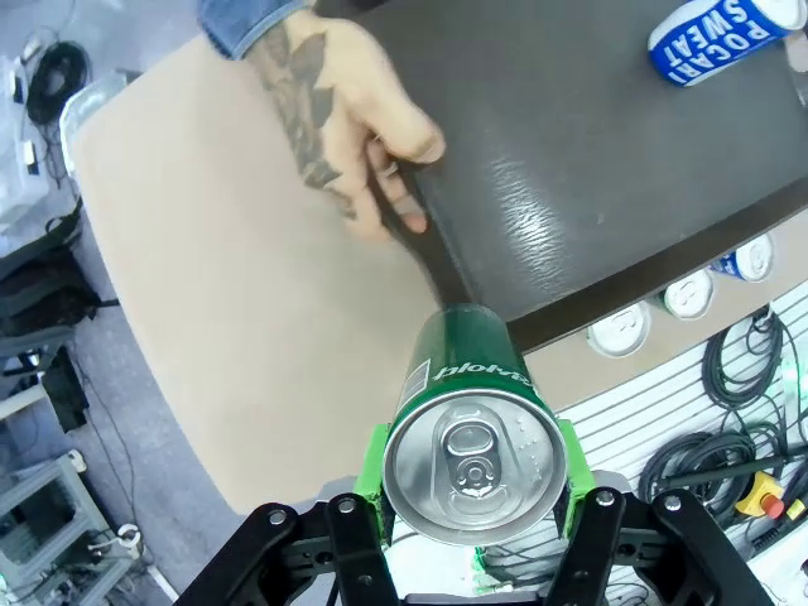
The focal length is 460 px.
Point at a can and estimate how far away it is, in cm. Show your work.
Pixel: (475, 453)
Opposite edges: (383, 474), (537, 392)
Span in pixels = √((537 - 383)² + (474 - 392)²) = 174 px
Physical span ≈ 4.4 cm
Depth = focal length × physical span / span in pixels = 460 × 4.4 / 174 = 11.6 cm
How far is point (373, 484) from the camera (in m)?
0.11
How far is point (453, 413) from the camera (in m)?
0.11
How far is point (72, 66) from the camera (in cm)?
133.3
